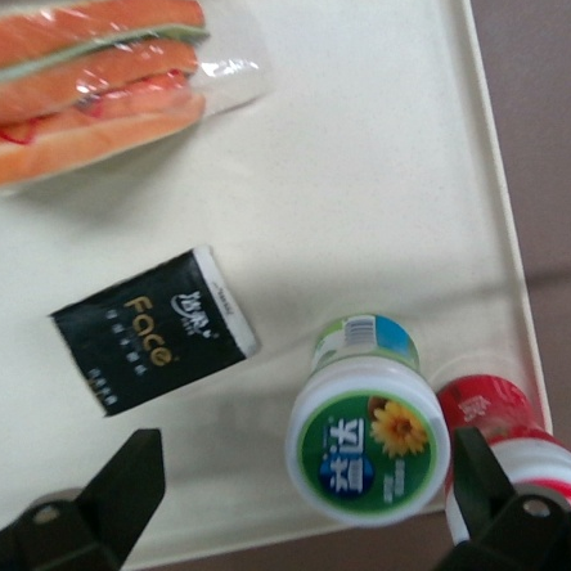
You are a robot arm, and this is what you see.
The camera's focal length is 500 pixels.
(1) Let's figure out how wide the black packet at (x=167, y=327) is. Answer in centimetres. A rough figure will do. Leave out the unit.
Solution: 5
(2) Please report the distance between the lens and the black packet at (x=167, y=327). Answer in centimetres. A rough figure will do. Leave out the unit.
Solution: 22
(3) What is the maximum extent of the black packet at (x=167, y=327)? Answer in centimetres. A rough figure will do. Leave out the unit.
Solution: 7
